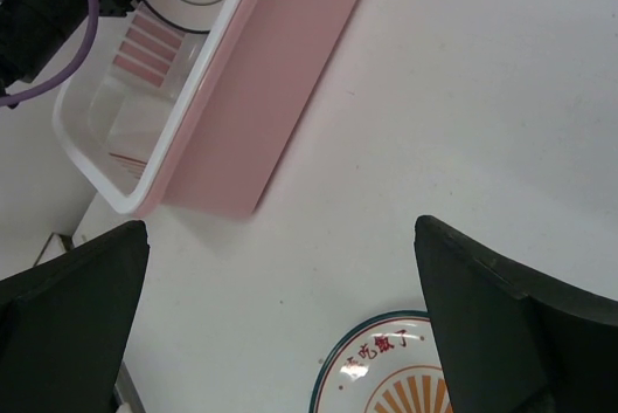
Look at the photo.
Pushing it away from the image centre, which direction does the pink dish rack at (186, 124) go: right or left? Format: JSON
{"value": "left"}
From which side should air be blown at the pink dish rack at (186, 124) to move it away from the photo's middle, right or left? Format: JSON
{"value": "right"}
